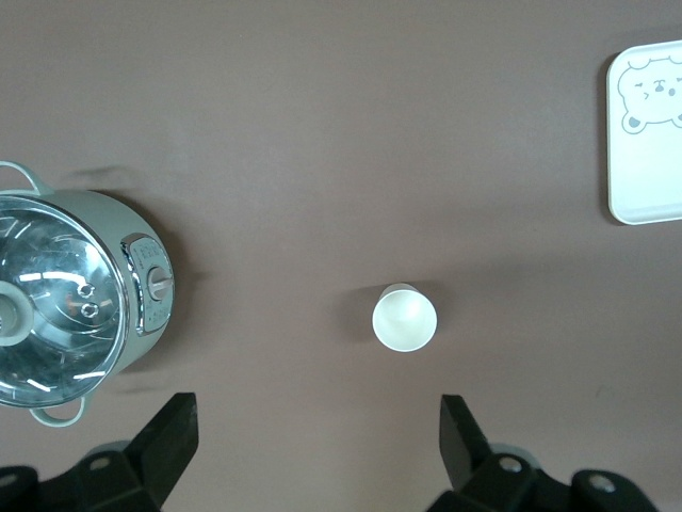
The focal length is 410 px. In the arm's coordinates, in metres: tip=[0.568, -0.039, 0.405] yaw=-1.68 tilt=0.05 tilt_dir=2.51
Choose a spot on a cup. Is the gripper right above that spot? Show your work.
Cup: pixel (403, 319)
Going straight down, the gripper lands at: (344, 266)
Gap right in the image ≈ 0.073 m
Gap up in the image ≈ -0.058 m
Image right, in the arm's axes = (cos(yaw), sin(yaw)) = (cos(-1.68), sin(-1.68)) = (-0.109, -0.994)
Image up, in the arm's axes = (-sin(yaw), cos(yaw)) = (0.994, -0.109)
Move = gap right × image right + gap up × image up = 0.073 × (-0.109, -0.994) + (-0.058) × (0.994, -0.109) = (-0.066, -0.066) m
Target = tip + move = (0.568, -0.039) + (-0.066, -0.066) = (0.502, -0.105) m
Distance to move = √((-0.066)² + (-0.066)²) = 0.093 m
Lined up (within 0.02 m)? 0.093 ≥ 0.02, so no
